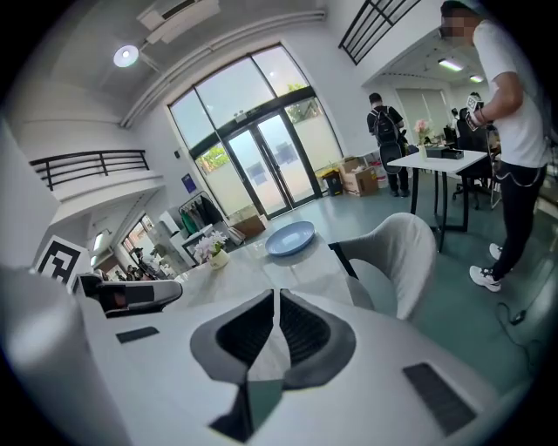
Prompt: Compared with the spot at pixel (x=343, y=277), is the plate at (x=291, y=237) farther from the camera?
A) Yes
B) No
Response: A

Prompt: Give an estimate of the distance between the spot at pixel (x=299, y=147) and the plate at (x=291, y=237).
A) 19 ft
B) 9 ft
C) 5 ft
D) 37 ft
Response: B

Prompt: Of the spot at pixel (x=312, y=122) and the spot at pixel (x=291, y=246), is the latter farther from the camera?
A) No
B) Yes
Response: A

